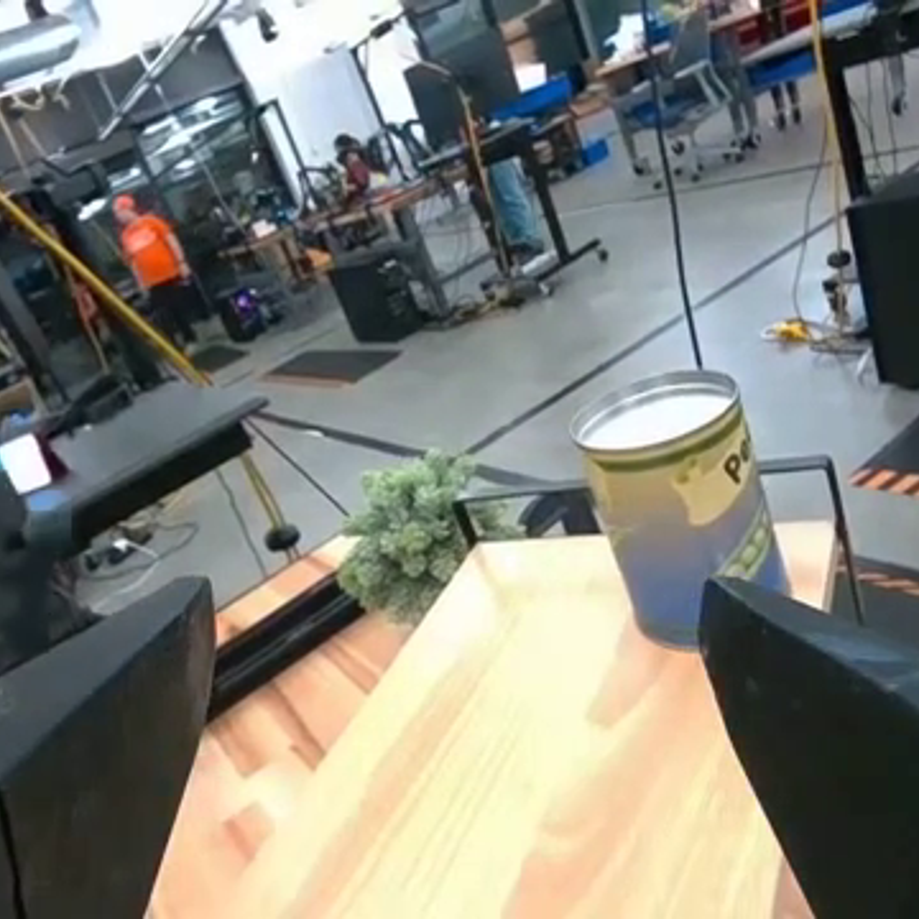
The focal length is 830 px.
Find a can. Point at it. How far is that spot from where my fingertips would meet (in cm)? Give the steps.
Where the fingertips would meet: pixel (471, 606), depth ≈ 10.9 cm
Can: pixel (662, 435), depth ≈ 30.8 cm
Forward = object depth − fingertip depth = 30.8 − 10.9 = 19.9 cm
Right of the fingertips ≈ 9.1 cm
Down from the fingertips ≈ -3.0 cm
Total distance = √(forward² + right² + down²) = √(19.9² + 9.1² + (-3.0)²) = 22.1 cm
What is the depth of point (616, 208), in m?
5.25
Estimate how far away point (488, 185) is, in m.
4.49
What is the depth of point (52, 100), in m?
4.65
